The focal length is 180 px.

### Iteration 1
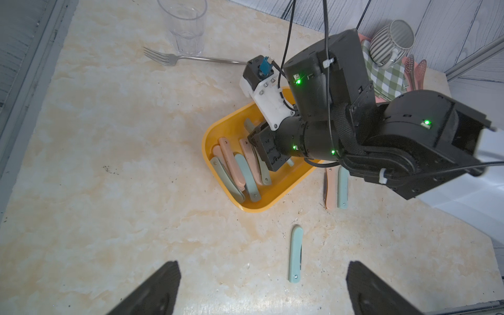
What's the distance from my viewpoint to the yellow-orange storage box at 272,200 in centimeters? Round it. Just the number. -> 29

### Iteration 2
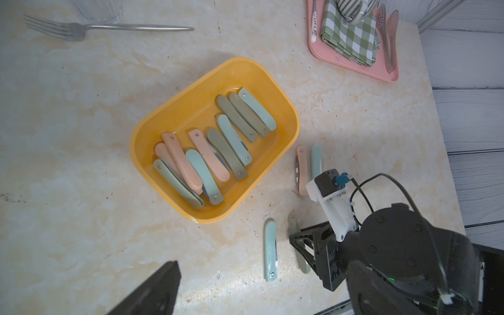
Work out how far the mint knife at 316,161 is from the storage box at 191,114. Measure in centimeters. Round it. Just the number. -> 26
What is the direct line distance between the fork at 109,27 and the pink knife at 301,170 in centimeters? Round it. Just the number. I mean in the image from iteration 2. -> 40
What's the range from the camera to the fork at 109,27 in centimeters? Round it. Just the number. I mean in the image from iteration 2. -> 28

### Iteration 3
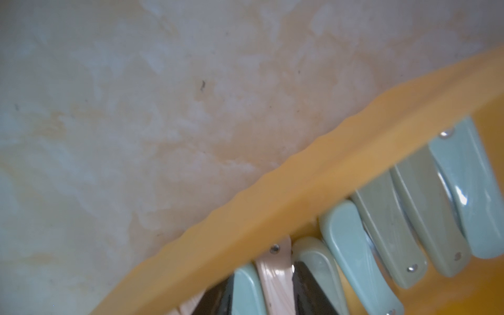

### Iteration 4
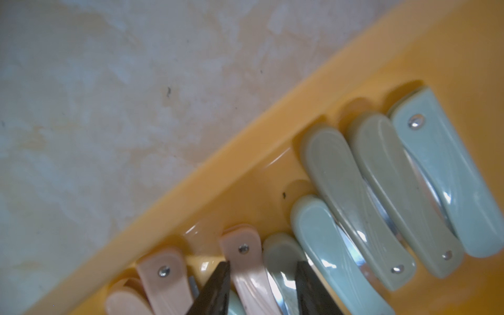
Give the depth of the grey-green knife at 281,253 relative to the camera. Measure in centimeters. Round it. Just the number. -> 9
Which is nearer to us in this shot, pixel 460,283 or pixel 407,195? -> pixel 407,195
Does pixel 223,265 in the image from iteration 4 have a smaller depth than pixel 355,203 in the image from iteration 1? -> yep
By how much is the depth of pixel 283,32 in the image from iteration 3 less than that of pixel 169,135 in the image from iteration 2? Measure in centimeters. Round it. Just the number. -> 20
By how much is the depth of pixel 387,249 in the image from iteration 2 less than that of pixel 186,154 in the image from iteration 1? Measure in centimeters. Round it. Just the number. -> 19
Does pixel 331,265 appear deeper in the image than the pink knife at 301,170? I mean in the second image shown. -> nope
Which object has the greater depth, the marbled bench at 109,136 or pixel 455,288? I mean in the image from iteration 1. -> pixel 455,288
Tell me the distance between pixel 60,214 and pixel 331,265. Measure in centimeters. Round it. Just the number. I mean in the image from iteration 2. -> 37
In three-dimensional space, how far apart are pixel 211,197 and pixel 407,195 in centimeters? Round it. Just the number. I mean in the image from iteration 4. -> 10
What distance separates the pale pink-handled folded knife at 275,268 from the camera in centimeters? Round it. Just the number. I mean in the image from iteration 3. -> 10
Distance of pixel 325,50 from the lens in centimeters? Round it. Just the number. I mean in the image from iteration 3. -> 8
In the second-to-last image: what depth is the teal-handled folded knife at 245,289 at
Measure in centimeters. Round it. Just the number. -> 10
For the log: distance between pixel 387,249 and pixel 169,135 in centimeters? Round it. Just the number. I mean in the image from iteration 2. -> 30
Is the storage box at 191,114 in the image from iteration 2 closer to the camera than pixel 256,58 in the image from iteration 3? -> nope
